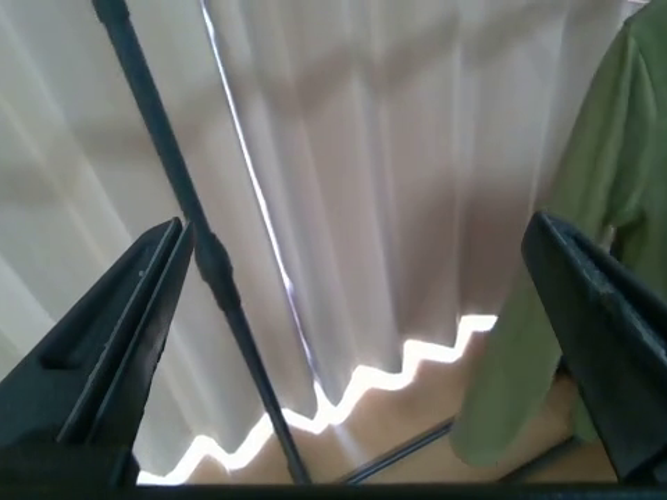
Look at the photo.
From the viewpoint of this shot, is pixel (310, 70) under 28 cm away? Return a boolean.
false
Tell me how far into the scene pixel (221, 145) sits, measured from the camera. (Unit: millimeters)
641 mm
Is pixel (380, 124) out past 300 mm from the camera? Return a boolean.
true
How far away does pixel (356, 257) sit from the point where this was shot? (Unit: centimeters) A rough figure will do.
91 cm
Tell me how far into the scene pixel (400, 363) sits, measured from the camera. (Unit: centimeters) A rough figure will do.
117 cm
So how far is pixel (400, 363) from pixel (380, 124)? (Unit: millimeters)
670 mm
